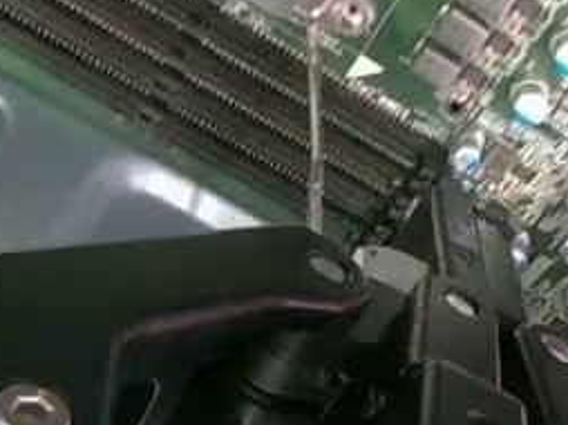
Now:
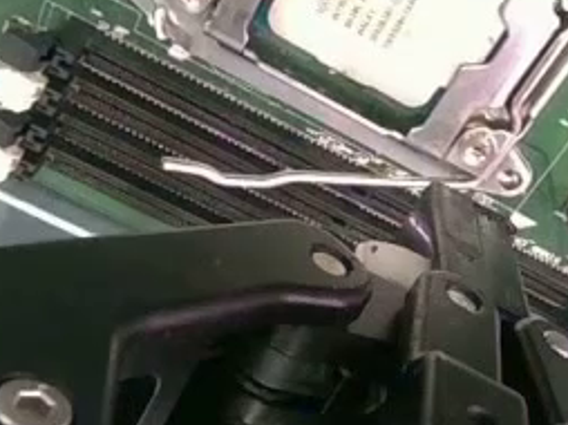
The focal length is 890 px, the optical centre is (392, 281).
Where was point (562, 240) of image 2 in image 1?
[410, 91]
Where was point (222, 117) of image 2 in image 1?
out of view
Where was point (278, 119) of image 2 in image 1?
out of view
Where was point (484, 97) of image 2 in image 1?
out of view
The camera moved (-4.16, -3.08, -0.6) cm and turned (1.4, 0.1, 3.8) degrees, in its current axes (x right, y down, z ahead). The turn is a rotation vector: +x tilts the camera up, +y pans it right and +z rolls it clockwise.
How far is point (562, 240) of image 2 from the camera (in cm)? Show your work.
In image 1: (410, 91)
Lens distortion: small
Corrected for the turn = (410, 91) rotated by (-1.4, -0.1, -3.8) degrees = (397, 113)
Shift in x = 397 − 562 = -165 px
Pixels from centre = 397 − 392 = 5 px
Depth = (focal length × move right − pixels from centre × move ahead) ÷ shift = (890 × (-4.16) − 5 × (-0.6)) ÷ (-165) = (-3702.4 − (-3)) ÷ (-165) = -3699.4 ÷ (-165) = 22.4 cm
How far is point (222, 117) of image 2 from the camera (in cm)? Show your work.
In image 1: out of view, so can't triangulate
Depth by eye ≈ 20.6 cm
